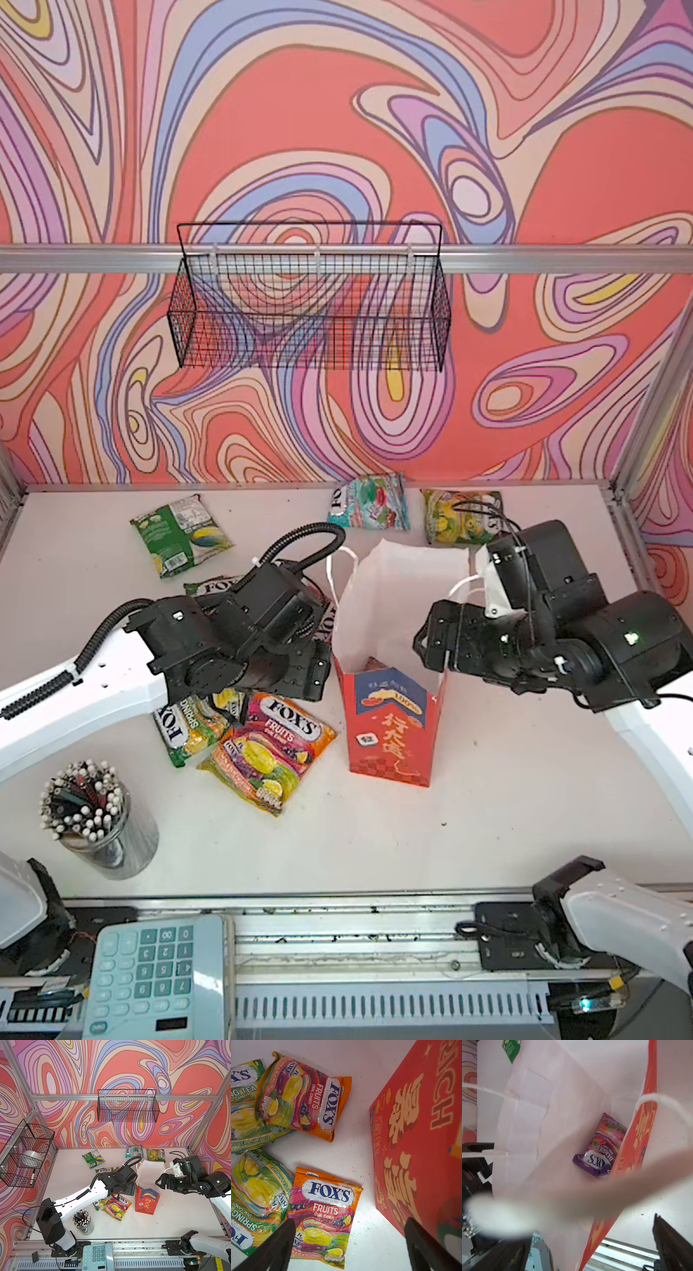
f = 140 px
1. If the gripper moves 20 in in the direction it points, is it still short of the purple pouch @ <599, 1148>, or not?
no
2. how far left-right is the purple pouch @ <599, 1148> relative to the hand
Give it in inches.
For the purple pouch @ <599, 1148>: 0.9 in right.
